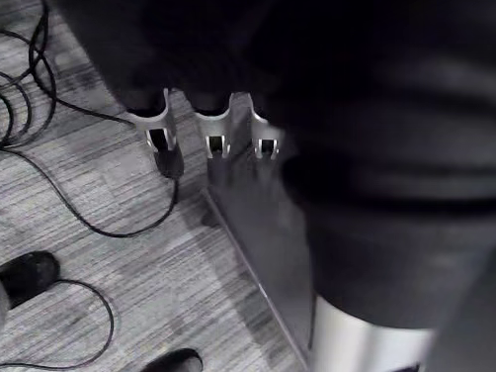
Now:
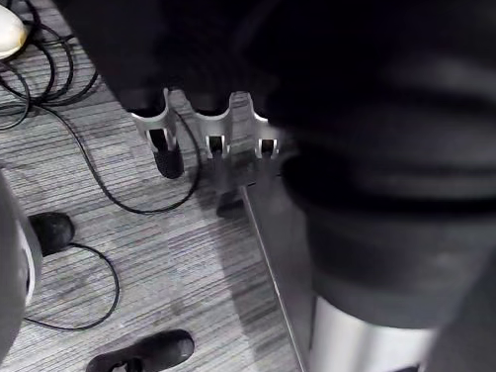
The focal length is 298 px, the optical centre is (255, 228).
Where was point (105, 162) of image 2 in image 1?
[78, 193]
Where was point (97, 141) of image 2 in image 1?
[66, 174]
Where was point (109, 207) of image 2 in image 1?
[89, 236]
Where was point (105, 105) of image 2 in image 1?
[68, 136]
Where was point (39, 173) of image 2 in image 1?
[14, 216]
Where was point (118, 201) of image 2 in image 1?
[97, 229]
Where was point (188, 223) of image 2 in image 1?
[174, 238]
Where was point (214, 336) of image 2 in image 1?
[223, 349]
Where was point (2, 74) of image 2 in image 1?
out of view
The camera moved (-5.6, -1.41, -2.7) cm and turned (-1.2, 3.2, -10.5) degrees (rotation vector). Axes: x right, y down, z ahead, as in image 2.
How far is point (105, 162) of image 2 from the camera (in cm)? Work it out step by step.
In image 1: (78, 193)
Lens distortion: small
With the camera's turn undone = (78, 193) rotated by (1.2, -3.2, 10.5) degrees = (64, 151)
Disparity in x = 64 - 105 = -41 px
Pixels from centre = 64 - 255 = -191 px
Depth = (focal length * move right - pixels from centre * move ahead) / disparity = (298 * (-5.6) - (-191) * (-2.7)) / (-41) = (-1668.8 - 515.7) / (-41) = -2184.5 / (-41) = 53.3 cm
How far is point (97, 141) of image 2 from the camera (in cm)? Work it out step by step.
In image 1: (66, 174)
Lens distortion: small
With the camera's turn undone = (66, 174) rotated by (1.2, -3.2, 10.5) degrees = (55, 129)
Disparity in x = 55 - 97 = -42 px
Pixels from centre = 55 - 255 = -200 px
Depth = (focal length * move right - pixels from centre * move ahead) / disparity = (298 * (-5.6) - (-200) * (-2.7)) / (-42) = (-1668.8 - 540) / (-42) = -2208.8 / (-42) = 52.6 cm
